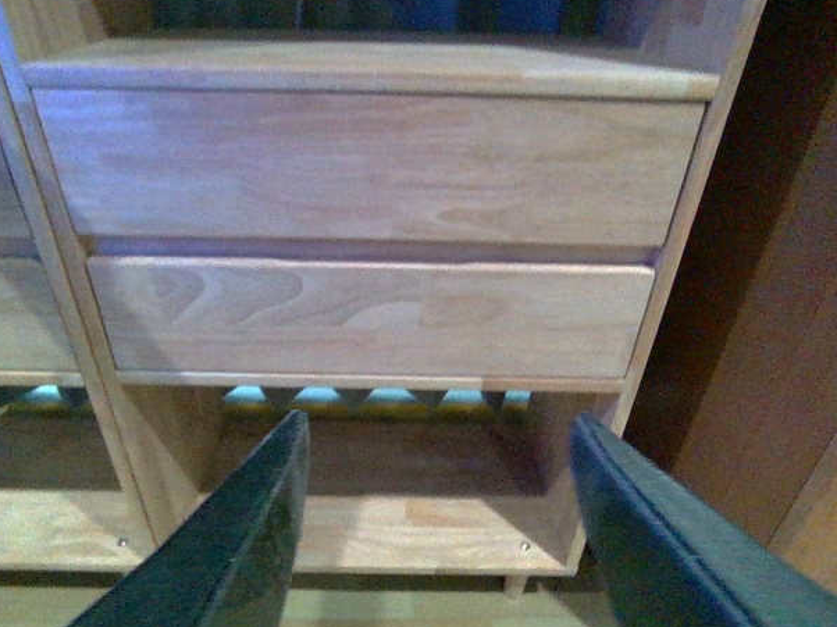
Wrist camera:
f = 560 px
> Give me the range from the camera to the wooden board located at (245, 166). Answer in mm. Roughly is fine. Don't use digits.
Four hundred sixty-three millimetres.
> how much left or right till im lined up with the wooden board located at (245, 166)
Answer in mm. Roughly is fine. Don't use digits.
One hundred thirty-two millimetres left.
